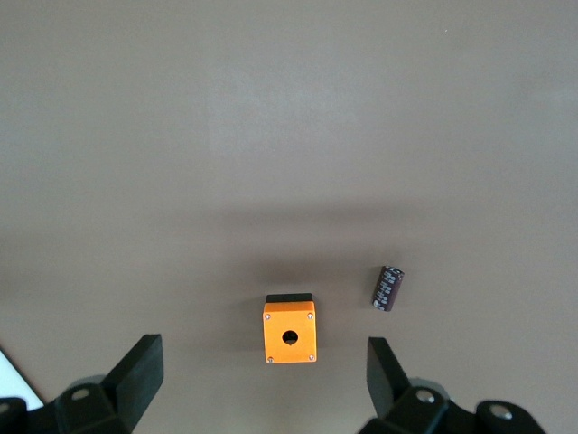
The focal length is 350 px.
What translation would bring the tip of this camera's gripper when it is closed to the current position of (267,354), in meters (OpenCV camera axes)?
(-0.022, 0.130, 0.321)

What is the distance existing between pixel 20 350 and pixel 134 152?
37.6 cm

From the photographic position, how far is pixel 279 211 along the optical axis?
508 mm

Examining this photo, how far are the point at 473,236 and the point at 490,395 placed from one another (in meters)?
0.274

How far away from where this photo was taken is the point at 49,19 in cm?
46.0

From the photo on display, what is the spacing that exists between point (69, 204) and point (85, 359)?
0.252m

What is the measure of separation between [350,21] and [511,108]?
251 mm

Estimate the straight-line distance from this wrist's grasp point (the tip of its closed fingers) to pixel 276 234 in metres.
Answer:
0.353

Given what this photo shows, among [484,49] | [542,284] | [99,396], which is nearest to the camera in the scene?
[99,396]

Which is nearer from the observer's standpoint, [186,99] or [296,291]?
[186,99]

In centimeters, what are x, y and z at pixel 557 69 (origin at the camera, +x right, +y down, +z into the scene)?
(36.1, -20.2, 47.0)

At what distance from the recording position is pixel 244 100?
479 mm

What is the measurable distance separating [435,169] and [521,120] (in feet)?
0.439

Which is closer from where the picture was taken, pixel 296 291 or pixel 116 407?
pixel 116 407

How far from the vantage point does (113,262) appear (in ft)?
1.723

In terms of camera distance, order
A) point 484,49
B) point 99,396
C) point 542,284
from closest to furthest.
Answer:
point 99,396
point 484,49
point 542,284

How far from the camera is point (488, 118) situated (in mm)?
482

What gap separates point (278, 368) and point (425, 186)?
36.1cm

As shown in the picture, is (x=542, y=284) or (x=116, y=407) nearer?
(x=116, y=407)

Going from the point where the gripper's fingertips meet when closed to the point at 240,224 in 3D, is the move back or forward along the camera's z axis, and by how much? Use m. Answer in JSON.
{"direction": "forward", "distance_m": 0.349}

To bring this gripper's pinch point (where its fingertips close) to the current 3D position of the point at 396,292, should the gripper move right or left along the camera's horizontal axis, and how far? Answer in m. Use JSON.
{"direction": "right", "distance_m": 0.164}

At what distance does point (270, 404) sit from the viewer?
572 millimetres

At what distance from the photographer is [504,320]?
21.26 inches

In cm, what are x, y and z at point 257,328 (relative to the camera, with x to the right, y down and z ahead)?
(-5.2, 17.2, 54.5)

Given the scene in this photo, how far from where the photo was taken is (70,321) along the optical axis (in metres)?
0.545

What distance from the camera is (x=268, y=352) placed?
1.588 ft

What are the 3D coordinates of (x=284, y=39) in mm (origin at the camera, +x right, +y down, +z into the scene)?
(-8, -239, 464)
